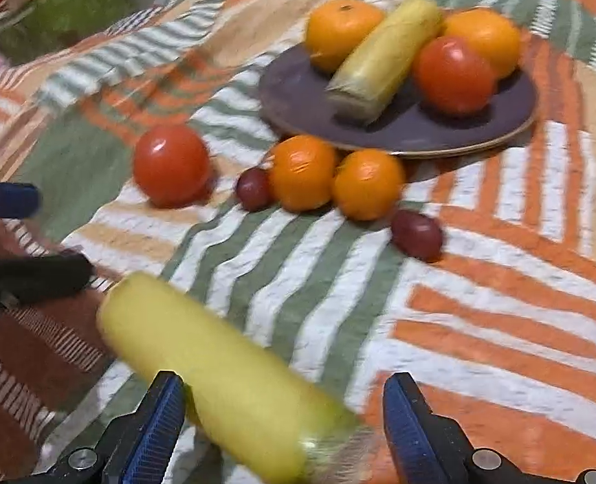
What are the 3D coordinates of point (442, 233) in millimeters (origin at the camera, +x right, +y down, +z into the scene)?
(60, -5, 161)

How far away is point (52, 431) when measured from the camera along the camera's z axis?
0.12 m

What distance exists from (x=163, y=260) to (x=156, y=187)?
0.04m

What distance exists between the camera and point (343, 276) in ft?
0.54

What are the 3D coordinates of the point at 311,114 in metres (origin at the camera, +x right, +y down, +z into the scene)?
(0.009, -0.081, 0.246)

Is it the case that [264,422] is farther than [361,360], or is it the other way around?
[361,360]

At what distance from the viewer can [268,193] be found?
19.9 centimetres

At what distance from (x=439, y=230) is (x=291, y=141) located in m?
0.08

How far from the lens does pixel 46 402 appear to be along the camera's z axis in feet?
0.44

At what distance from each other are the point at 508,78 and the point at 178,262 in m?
0.24

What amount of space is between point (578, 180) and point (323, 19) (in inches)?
7.58

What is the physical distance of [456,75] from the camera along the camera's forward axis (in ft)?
0.65

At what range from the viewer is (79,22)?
1.15 meters

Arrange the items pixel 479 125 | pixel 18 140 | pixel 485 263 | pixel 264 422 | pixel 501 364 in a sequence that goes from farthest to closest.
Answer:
1. pixel 18 140
2. pixel 479 125
3. pixel 485 263
4. pixel 501 364
5. pixel 264 422

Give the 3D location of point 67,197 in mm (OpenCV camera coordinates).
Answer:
(-151, -33, 233)

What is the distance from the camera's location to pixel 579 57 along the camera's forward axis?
29.5 cm

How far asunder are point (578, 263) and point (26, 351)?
26.7 centimetres

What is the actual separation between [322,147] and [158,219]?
9.3cm

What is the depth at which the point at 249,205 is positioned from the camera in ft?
0.65

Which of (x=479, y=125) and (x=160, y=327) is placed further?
(x=479, y=125)

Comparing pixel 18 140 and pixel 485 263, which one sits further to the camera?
pixel 18 140

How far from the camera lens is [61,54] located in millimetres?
384

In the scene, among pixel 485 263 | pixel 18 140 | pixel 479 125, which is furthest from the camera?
pixel 18 140
